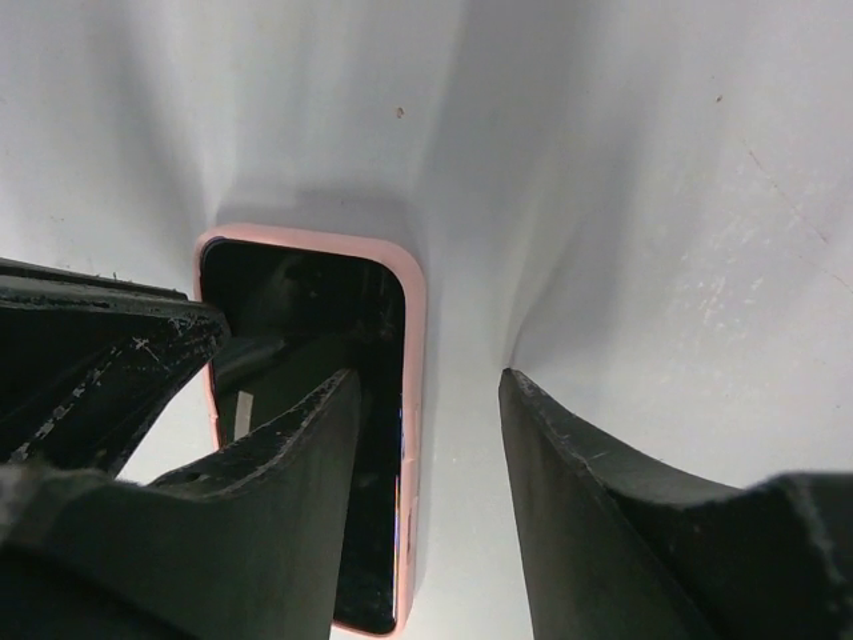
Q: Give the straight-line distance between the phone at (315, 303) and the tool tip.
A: 4.0 cm
